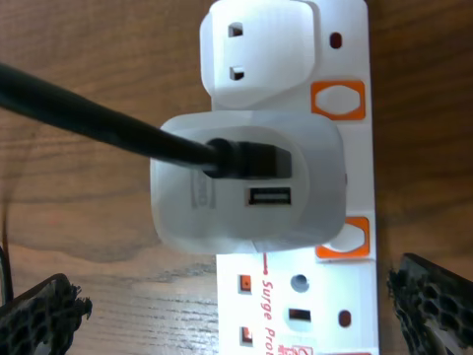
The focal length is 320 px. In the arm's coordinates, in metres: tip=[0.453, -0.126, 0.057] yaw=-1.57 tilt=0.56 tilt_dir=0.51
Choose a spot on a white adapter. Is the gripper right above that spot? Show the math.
White adapter: pixel (221, 216)
Spot straight below the gripper: (251, 264)
Error right in the picture ≈ -0.003 m
Error up in the picture ≈ 0.022 m
Picture right, in the arm's axes = (cos(yaw), sin(yaw)) = (cos(-1.57), sin(-1.57)) = (0.001, -1.000)
Picture up, in the arm's axes = (-sin(yaw), cos(yaw)) = (1.000, 0.001)
Move = error right · picture right + error up · picture up = -0.003 · (0.001, -1.000) + 0.022 · (1.000, 0.001) = (0.022, 0.003) m
New position = tip + move = (0.453, -0.126) + (0.022, 0.003) = (0.475, -0.123) m
Length of the move = √(0.022² + 0.003²) = 0.022 m
Lined up (within 0.02 m)? 0.022 ≥ 0.02, so no
